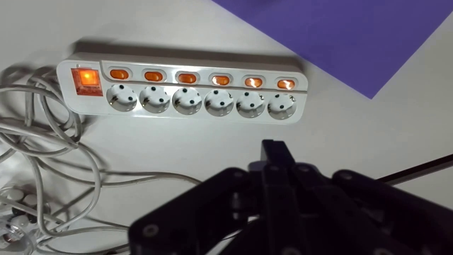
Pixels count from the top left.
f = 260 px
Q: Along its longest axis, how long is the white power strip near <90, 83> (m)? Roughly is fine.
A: I'd guess 0.31 m.
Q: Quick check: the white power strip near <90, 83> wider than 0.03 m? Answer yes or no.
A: yes
